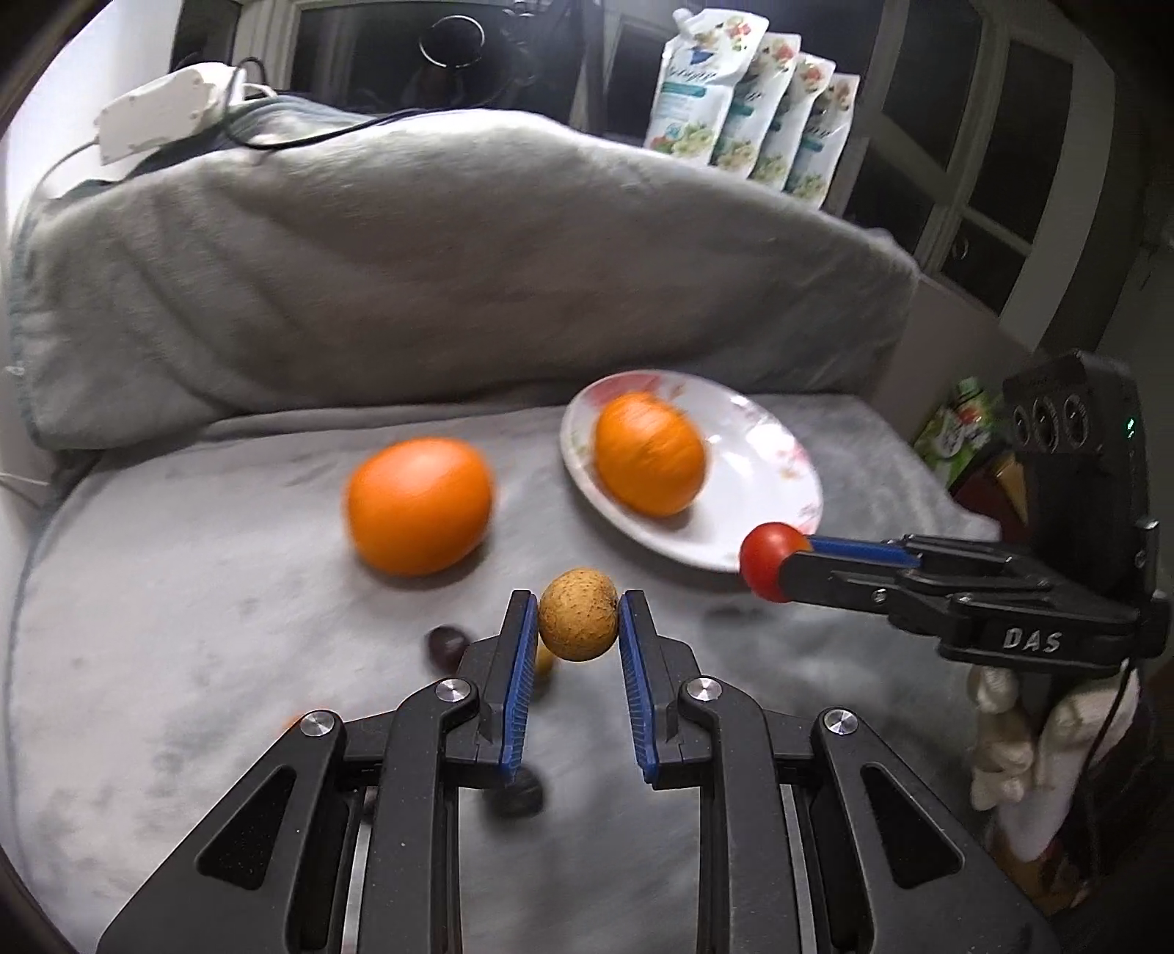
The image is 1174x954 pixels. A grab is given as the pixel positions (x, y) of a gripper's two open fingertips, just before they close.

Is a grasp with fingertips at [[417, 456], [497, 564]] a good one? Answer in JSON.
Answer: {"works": true}

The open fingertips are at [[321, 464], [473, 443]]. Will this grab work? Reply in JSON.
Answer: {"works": false, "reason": "misses"}

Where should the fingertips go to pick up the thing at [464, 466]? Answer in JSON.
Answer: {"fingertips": [[334, 515], [503, 492]]}

